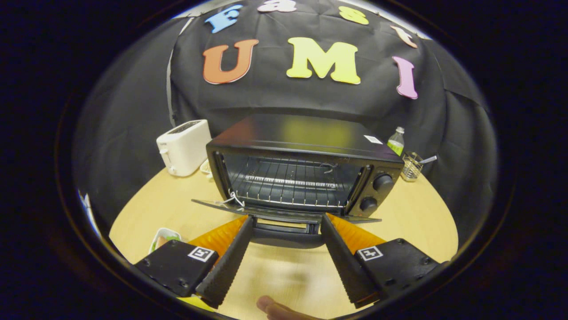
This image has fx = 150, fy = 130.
The green-labelled bottle @ (396,141) from the black toaster oven @ (305,150), distance? Tell me briefly.

Roughly 33.7 centimetres in a straight line.

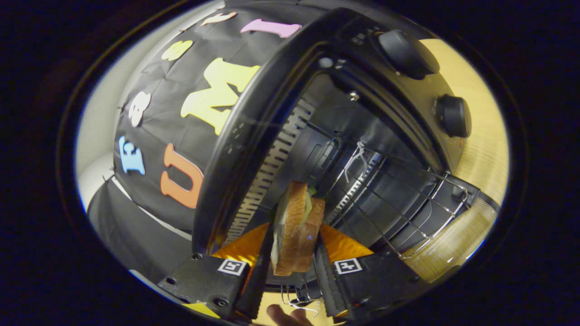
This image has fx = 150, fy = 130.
The point at (408,198) from the point at (196,81), distance? Tell me briefly.

Roughly 80.3 centimetres in a straight line.

